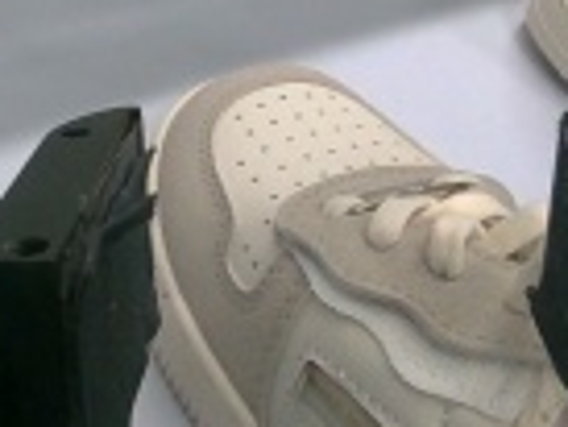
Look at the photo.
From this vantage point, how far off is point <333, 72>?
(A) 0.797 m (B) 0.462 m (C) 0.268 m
C
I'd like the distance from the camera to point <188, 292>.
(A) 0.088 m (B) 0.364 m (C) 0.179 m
C
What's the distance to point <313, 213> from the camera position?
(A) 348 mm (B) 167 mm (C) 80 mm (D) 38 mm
B
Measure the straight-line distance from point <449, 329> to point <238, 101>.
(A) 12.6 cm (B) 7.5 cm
B
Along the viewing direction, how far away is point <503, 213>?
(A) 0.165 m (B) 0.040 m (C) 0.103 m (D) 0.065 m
A
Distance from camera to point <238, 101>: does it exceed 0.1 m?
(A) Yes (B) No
A
